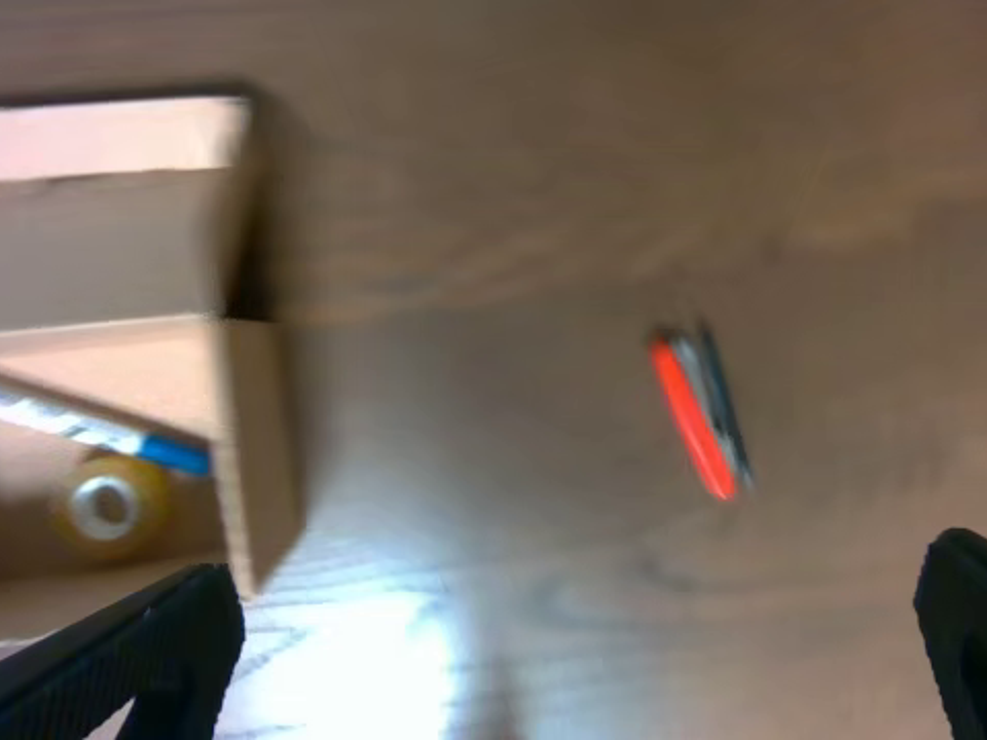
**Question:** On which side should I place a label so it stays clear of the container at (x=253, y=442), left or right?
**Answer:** right

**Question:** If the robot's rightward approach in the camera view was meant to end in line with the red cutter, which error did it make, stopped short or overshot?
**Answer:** stopped short

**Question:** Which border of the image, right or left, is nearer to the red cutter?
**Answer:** right

